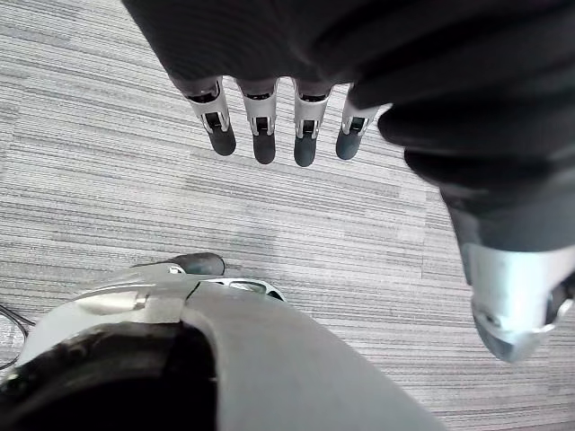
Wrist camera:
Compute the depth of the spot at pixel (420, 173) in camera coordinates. 81mm
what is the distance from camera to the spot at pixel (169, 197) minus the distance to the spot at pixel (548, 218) 495mm
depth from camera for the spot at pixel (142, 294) 154mm
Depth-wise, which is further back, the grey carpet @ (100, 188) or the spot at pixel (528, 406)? The spot at pixel (528, 406)
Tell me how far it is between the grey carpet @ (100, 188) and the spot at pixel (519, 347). 642mm
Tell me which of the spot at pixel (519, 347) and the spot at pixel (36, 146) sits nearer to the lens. The spot at pixel (519, 347)
